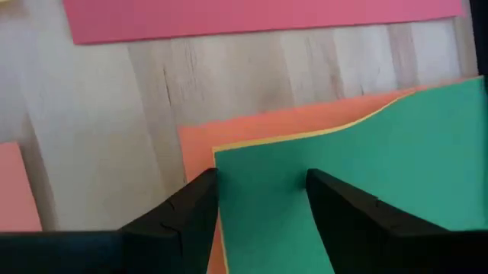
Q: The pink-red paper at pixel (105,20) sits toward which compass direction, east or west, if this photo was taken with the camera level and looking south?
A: East
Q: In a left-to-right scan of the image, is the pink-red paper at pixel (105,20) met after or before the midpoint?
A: Before
